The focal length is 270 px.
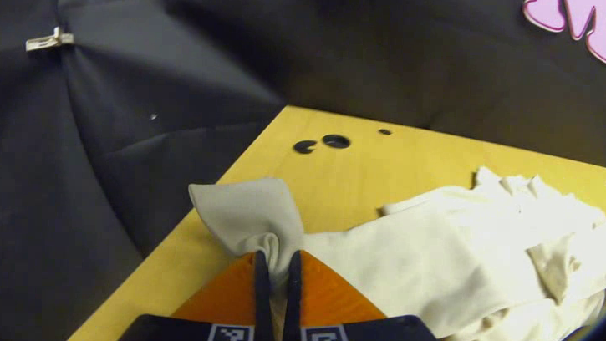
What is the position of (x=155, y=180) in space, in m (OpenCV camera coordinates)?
(-0.315, 0.032, 0.513)

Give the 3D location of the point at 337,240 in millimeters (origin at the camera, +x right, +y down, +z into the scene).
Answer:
(34, 78, 252)

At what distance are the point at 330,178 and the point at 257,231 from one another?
0.744ft

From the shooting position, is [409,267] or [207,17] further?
[207,17]

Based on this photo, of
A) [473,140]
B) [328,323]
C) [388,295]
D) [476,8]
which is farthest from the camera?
[473,140]

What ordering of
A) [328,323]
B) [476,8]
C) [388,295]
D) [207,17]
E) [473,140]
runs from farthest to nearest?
[473,140] > [207,17] > [476,8] > [388,295] > [328,323]

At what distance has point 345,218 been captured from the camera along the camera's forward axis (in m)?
0.30

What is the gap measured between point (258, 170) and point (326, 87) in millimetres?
244

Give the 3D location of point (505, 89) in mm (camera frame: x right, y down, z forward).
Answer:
(412, -164, 400)

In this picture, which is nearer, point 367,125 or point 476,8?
point 476,8

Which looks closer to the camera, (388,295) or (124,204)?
(388,295)

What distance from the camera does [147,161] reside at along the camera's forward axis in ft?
1.62

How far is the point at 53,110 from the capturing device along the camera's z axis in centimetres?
31.5

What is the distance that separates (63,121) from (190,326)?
0.51m

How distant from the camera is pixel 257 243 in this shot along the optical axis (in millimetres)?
148

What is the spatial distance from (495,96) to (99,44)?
78.2 cm

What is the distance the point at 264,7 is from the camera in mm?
376

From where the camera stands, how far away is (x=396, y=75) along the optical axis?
17.40 inches

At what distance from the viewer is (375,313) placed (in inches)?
3.36

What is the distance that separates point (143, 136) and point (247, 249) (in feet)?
1.52

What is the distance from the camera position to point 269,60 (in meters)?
0.46

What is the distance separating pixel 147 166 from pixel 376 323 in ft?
1.81

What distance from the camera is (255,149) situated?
1.395 ft
